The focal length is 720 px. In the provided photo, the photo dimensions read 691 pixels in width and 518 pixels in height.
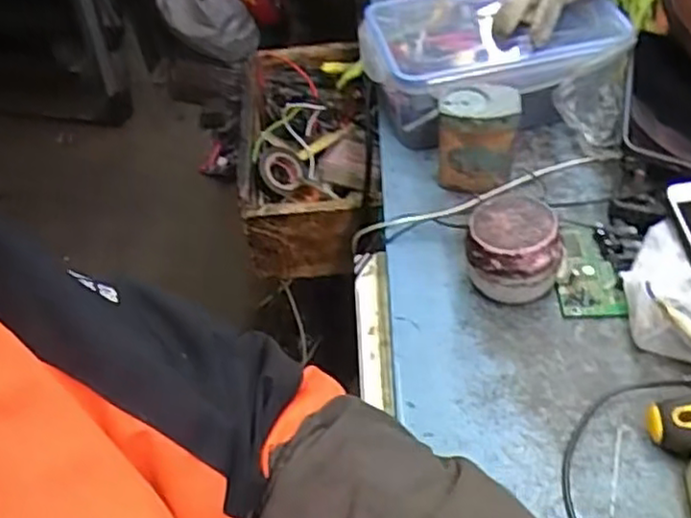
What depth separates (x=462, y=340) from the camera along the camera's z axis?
481mm

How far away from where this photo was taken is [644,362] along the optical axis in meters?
0.457

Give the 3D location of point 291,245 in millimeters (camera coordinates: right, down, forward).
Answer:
(-55, -14, 722)

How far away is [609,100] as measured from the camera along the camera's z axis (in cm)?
59.2

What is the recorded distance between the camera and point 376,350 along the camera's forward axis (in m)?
0.516

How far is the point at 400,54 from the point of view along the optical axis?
614 millimetres

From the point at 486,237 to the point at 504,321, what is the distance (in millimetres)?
60

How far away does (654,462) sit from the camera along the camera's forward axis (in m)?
0.412

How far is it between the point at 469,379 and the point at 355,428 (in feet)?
0.400

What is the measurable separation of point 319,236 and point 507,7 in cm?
27.5

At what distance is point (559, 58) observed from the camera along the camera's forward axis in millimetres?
561

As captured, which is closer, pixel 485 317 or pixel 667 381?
pixel 667 381

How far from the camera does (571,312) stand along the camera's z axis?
0.487m

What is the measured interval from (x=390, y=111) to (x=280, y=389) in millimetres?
308

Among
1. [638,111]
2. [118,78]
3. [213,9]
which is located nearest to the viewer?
[638,111]

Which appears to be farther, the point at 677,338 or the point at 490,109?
the point at 490,109

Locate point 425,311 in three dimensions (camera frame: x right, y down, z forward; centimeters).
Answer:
(5.6, 3.6, 49.7)

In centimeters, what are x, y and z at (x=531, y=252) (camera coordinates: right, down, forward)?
(11.8, -0.4, 45.4)

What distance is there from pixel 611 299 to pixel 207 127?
155.5 centimetres

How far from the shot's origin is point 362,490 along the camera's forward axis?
328 mm

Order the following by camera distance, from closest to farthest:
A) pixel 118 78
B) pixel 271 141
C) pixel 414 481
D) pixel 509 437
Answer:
pixel 414 481 → pixel 509 437 → pixel 271 141 → pixel 118 78

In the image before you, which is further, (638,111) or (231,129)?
(231,129)

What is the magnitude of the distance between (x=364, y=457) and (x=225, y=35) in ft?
4.709
